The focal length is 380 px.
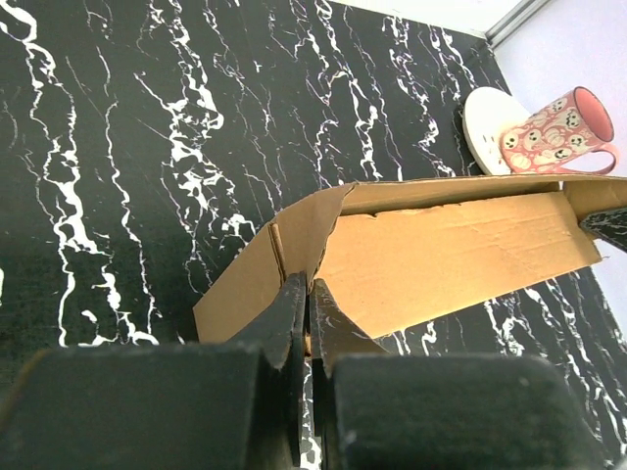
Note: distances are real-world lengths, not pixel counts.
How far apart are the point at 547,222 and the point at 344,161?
0.767ft

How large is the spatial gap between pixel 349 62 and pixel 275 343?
50.3cm

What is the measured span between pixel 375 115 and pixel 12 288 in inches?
16.60

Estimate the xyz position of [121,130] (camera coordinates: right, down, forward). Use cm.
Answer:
(-17.0, -9.5, 33.4)

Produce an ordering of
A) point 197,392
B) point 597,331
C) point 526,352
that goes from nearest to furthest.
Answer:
point 197,392
point 526,352
point 597,331

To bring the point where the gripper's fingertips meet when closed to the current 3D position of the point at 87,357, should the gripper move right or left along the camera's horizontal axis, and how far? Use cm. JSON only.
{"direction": "left", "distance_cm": 1.8}

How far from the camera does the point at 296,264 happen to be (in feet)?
0.497

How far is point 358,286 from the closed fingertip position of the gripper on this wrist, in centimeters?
3.1

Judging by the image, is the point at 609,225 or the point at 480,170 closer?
the point at 609,225

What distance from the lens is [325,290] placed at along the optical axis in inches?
4.98

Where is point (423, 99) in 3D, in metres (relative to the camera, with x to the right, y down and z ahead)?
(0.160, -0.205, 0.561)

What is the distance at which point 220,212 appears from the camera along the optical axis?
1.155 feet

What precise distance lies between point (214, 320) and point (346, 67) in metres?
0.393

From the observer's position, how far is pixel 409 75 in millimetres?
564

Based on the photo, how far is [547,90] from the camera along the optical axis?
70.9 centimetres

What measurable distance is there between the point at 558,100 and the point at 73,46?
1.913 ft

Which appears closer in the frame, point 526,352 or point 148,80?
point 148,80

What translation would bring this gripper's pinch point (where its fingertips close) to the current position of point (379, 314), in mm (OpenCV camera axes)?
(31, 15, 23)

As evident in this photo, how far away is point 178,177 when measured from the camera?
1.129 ft

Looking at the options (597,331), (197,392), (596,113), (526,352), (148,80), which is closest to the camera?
(197,392)

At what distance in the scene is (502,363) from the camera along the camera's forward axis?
0.034 meters

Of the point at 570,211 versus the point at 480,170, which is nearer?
the point at 570,211

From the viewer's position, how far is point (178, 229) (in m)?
0.329

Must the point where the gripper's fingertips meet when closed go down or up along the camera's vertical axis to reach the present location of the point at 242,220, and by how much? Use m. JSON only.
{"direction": "up", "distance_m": 0.036}

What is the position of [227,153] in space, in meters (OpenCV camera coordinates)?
(-0.086, -0.084, 0.377)

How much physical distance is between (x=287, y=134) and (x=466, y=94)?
14.37 inches

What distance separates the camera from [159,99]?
0.362 meters
